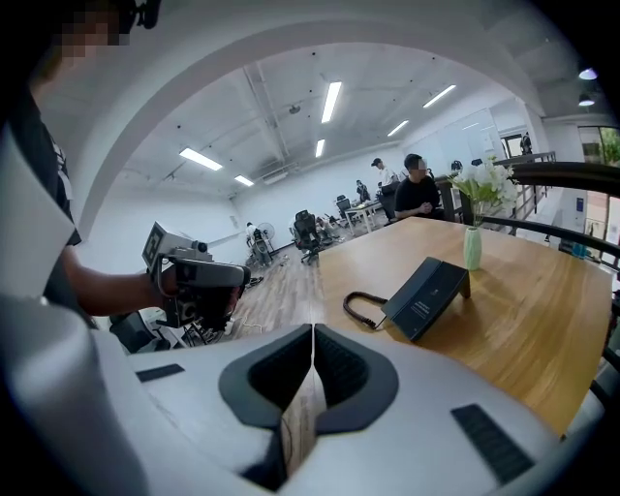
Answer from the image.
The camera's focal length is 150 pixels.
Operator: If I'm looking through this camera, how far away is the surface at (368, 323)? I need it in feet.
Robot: 1.1
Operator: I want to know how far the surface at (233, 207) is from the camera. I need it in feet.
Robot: 17.2
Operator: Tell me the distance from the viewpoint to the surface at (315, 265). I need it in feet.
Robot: 10.0
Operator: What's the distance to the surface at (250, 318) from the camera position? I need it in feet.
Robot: 6.6
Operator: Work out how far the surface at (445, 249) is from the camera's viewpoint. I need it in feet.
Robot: 1.5
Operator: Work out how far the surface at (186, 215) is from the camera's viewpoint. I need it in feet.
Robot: 9.6
